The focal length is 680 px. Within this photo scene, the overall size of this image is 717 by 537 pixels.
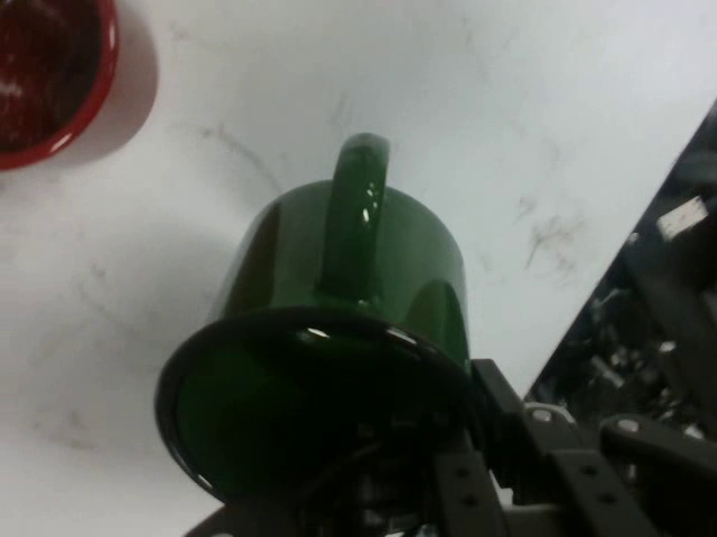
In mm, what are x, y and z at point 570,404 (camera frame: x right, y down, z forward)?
(213, 138, 687)

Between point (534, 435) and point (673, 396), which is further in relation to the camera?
point (673, 396)

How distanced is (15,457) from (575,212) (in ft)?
1.01

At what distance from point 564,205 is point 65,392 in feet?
0.88

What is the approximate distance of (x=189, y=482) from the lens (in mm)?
353

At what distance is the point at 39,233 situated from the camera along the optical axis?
0.33 metres

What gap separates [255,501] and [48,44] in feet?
0.94

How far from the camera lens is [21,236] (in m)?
0.33

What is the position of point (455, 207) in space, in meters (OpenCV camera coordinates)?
(0.048, -0.030, 0.341)

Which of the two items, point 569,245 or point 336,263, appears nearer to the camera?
point 336,263

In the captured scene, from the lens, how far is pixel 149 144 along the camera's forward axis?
33.0 cm

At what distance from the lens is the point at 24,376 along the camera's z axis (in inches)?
13.41

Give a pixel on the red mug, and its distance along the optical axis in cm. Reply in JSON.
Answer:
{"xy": [44, 73], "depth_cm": 32.4}

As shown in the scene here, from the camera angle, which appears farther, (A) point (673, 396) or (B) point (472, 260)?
(A) point (673, 396)

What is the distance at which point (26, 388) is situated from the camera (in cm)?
34.1

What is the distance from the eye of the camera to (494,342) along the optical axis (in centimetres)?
35.0

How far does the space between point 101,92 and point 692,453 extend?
0.708 feet

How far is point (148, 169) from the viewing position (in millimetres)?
331
